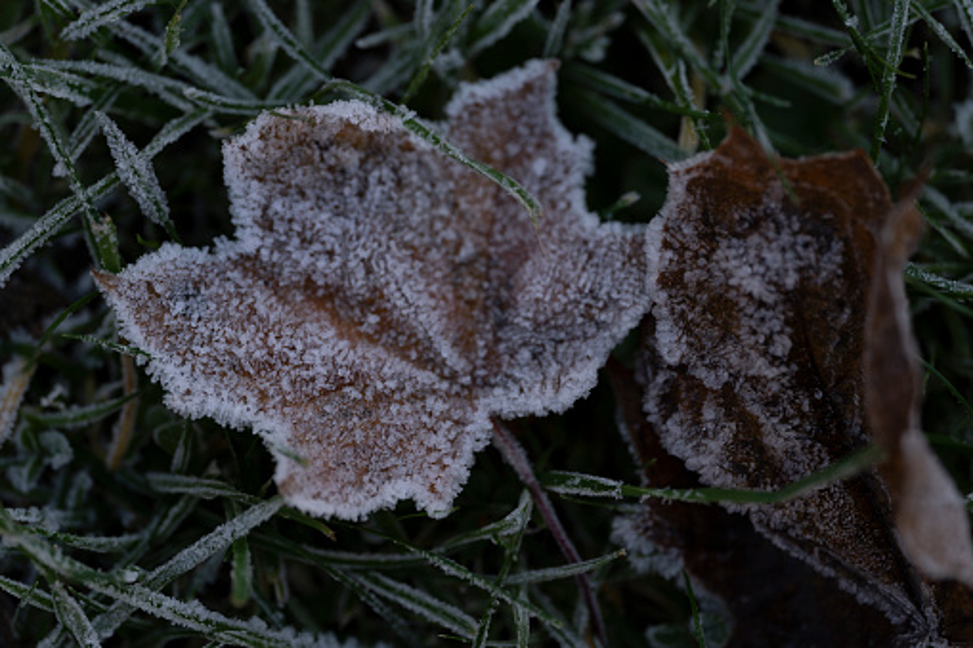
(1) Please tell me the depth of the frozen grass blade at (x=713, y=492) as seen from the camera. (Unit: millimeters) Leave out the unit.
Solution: 175
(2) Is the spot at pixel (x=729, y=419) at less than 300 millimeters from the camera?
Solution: Yes.
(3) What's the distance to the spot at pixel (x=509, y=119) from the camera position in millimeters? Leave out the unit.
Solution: 200
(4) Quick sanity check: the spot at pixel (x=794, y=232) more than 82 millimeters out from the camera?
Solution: Yes.
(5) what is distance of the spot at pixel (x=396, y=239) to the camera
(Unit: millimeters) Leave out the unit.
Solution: 189
